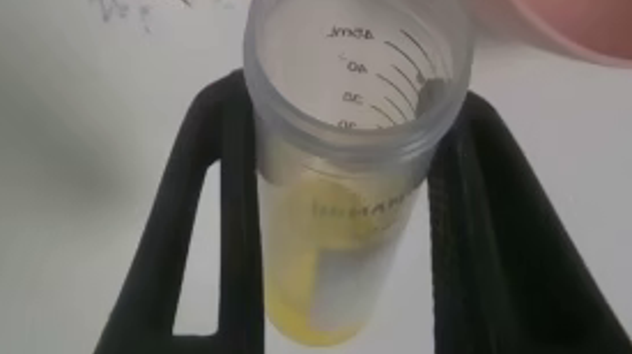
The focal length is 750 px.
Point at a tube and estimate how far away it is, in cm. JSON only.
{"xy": [341, 256], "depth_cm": 12.9}
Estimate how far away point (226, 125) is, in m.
0.113
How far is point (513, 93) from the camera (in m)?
0.328
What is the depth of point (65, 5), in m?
0.266
